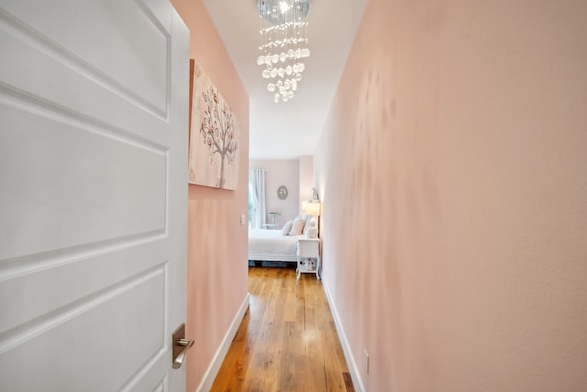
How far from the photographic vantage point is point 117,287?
2.00 feet

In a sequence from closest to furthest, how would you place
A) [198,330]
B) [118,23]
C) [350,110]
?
1. [118,23]
2. [198,330]
3. [350,110]

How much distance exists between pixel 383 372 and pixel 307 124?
367cm

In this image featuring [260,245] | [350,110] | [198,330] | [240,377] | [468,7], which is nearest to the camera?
[468,7]

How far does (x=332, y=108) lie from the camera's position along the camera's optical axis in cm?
331

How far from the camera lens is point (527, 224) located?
58cm

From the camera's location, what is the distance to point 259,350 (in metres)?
2.26

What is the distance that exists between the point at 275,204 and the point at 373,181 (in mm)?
6661

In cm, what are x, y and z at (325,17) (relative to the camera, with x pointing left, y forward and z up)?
(-21, 179, 122)

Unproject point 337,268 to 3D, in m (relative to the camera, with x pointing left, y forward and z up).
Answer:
(-0.48, 2.90, -0.81)

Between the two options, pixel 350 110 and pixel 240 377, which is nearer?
pixel 240 377

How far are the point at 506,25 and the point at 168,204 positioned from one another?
102cm

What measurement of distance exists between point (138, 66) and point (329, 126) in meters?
3.15

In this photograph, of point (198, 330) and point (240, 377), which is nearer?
point (198, 330)

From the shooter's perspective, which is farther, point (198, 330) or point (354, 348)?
point (354, 348)

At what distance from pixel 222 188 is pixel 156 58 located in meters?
1.29

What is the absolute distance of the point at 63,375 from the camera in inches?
18.5

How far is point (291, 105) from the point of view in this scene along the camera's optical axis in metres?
3.45

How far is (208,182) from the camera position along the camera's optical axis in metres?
1.66

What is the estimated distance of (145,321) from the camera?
0.72m

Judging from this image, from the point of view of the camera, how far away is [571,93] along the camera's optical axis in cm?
51

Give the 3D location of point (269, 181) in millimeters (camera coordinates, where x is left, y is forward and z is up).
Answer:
(779, 8129, 450)

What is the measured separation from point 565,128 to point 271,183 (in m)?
7.72
